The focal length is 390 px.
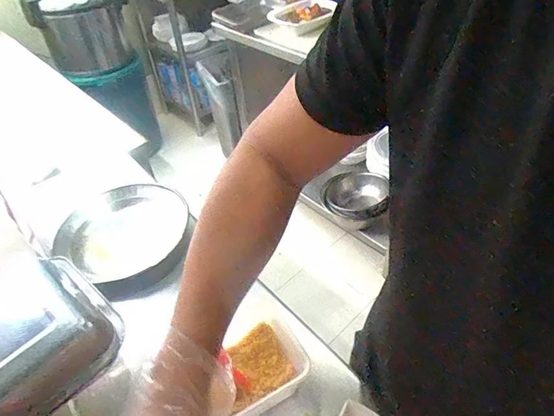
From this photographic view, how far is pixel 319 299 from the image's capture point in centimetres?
151.9

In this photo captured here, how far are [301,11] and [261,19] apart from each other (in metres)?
0.179

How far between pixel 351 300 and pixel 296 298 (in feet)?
0.696

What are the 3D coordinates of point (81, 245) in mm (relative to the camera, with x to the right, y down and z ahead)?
(-333, 64, 665)

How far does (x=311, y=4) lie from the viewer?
129.6cm

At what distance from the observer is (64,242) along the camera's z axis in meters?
0.651

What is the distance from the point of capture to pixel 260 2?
142.7 centimetres

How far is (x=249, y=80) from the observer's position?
5.338ft

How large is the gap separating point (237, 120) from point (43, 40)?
86.3 cm

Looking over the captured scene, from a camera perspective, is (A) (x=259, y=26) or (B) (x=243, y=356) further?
(A) (x=259, y=26)

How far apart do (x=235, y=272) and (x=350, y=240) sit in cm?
131.3

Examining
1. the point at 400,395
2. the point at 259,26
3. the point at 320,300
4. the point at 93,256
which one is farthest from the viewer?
the point at 320,300

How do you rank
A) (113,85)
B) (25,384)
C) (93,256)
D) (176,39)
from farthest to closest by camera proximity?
(176,39) > (113,85) > (93,256) > (25,384)

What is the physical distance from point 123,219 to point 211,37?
5.185ft

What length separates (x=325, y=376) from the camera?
1.596ft

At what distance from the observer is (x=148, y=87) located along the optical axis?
210.7 centimetres

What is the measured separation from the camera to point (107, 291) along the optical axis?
56.7 centimetres

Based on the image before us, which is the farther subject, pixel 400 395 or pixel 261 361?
pixel 261 361

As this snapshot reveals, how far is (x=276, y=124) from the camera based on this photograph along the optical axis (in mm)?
341

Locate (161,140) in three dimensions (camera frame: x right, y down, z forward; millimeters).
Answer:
(-640, -375, 2162)

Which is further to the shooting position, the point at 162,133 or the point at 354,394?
the point at 162,133

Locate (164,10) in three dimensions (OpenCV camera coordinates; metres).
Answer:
(-0.525, -0.919, 1.815)

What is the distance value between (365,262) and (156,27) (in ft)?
4.966
